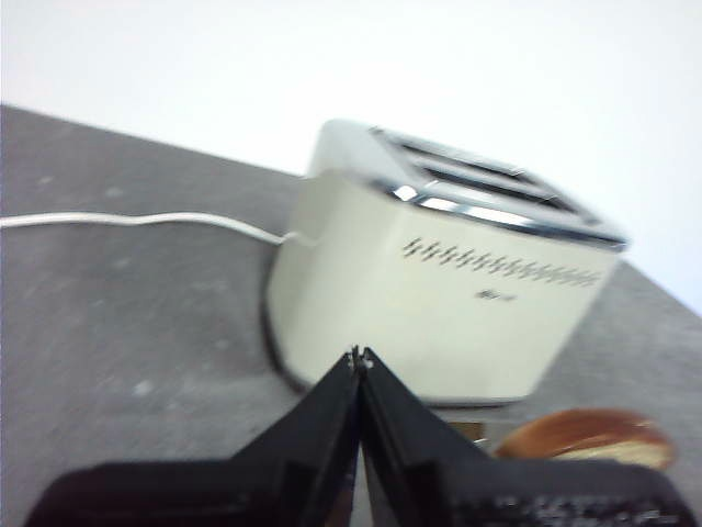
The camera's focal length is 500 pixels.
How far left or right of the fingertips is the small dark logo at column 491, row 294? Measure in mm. 92mm to the right
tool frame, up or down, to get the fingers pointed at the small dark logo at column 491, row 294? Down
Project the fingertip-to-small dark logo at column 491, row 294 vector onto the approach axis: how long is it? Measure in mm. 200mm
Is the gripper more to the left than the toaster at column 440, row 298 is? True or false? True
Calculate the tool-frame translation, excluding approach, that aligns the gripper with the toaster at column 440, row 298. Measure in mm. 54mm to the right / 66mm down
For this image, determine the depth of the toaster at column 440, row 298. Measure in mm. 332mm
